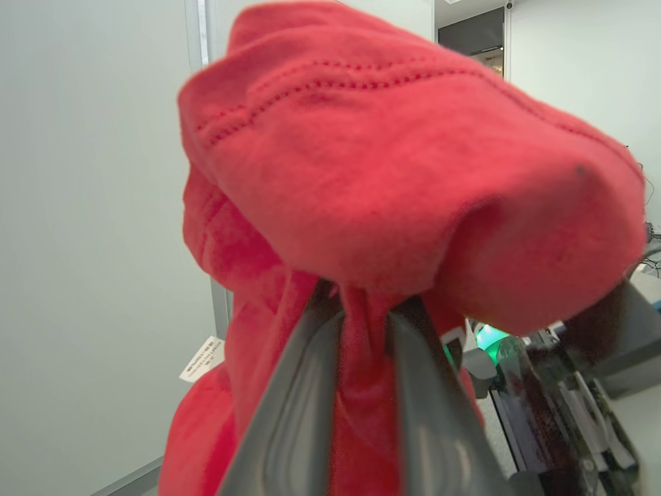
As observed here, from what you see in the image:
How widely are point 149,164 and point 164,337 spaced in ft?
1.23

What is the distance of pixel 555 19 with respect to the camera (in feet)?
11.14

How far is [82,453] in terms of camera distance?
67.5 cm

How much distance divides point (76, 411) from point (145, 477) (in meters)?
0.26

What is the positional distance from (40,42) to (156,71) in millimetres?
189

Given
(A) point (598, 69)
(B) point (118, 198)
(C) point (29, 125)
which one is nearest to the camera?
(C) point (29, 125)

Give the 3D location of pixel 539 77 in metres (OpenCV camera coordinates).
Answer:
(2.417, -1.977, 3.609)

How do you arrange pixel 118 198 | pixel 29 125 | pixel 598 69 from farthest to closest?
pixel 598 69 → pixel 118 198 → pixel 29 125

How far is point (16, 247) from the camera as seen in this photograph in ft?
1.88

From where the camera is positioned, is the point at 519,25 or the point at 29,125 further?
the point at 519,25

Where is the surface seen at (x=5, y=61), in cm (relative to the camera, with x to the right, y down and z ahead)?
(-52.1, -29.8, 53.1)

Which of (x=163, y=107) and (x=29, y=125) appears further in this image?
(x=163, y=107)

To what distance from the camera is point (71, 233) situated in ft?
2.06

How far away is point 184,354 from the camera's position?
2.631 ft

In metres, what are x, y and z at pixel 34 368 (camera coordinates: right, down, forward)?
(-0.520, 0.212, 0.609)

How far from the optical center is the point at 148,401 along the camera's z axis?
757mm

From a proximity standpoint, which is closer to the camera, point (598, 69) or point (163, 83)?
point (163, 83)

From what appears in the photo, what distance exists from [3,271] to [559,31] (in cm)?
483.3

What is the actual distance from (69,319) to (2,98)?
1.277 feet

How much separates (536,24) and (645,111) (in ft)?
5.05

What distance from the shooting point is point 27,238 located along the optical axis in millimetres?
584

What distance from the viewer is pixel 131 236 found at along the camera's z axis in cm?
70.1

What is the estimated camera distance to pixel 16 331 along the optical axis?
58.7cm
